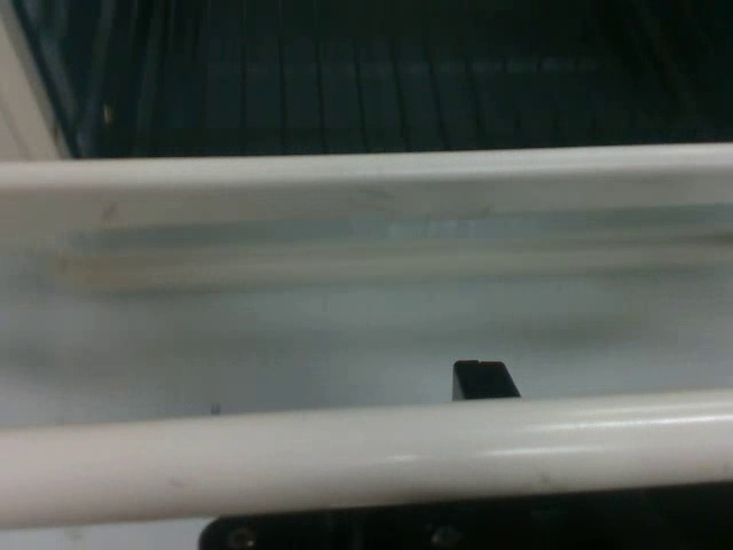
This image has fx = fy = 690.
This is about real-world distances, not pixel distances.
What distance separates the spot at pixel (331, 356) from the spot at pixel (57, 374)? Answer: 143 mm
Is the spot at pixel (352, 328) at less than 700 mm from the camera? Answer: yes
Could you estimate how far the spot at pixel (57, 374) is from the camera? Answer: 365 mm
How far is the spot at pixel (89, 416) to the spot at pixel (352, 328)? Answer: 142 mm
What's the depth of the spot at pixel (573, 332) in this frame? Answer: 393 mm
